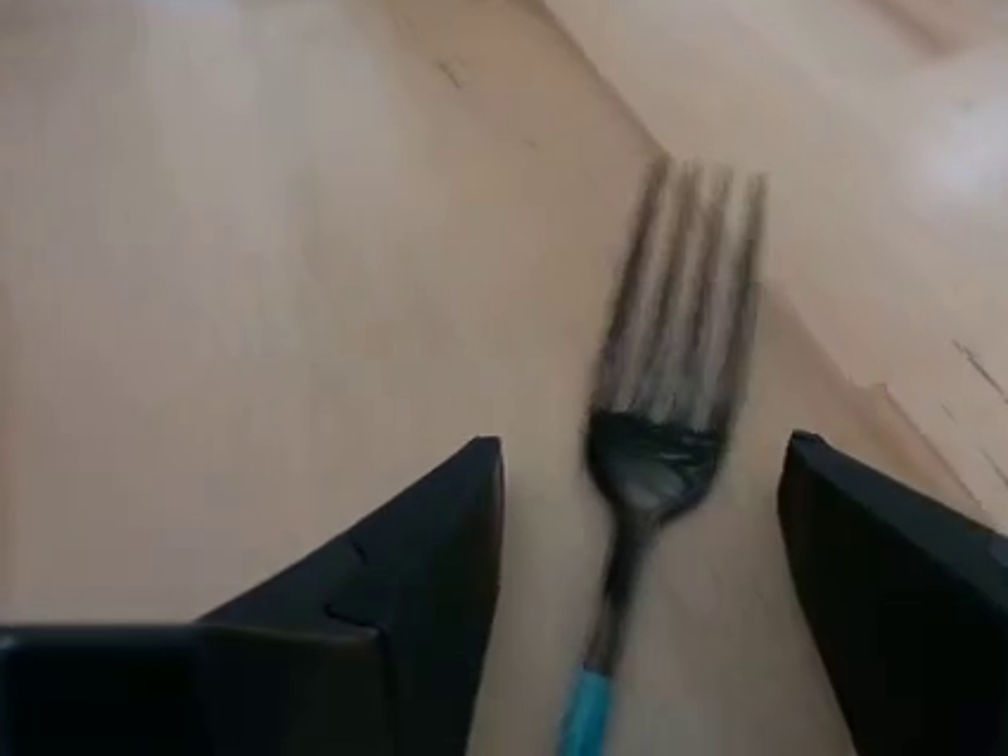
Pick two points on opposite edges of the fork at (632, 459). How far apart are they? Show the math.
Physical span ~ 2.0 cm
Edge pixels: (584, 450), (717, 476)
Span in the image = sqrt((717 - 584)**2 + (476 - 450)**2) = 136 px
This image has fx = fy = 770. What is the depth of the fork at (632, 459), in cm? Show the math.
Depth = focal length * physical span / span in the image = 770 * 2.0 / 136 = 11.3 cm
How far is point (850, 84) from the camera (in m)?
0.170
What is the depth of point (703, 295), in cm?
13.4
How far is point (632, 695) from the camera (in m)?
0.094
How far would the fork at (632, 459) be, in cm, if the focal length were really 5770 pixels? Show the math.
Depth = focal length * physical span / span in the image = 5770 * 2.0 / 136 = 84.9 cm
